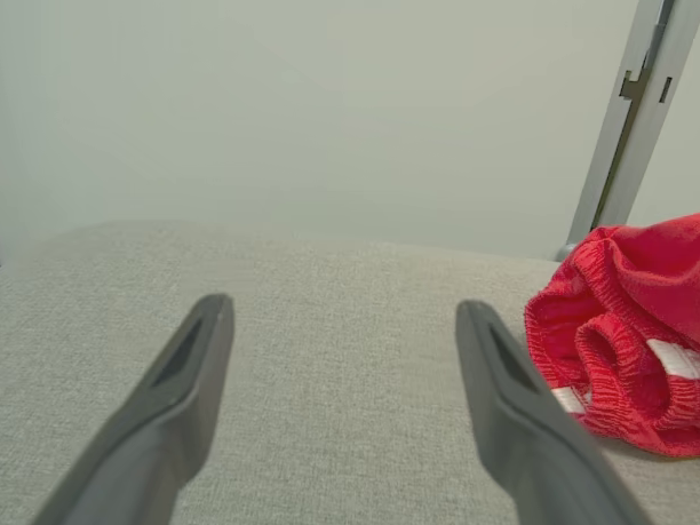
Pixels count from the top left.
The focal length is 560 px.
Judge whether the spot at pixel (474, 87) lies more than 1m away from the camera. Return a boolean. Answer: False
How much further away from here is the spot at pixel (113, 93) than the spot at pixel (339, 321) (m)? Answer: 0.456m.
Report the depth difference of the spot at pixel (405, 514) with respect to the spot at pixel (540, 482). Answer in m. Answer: 0.172m.
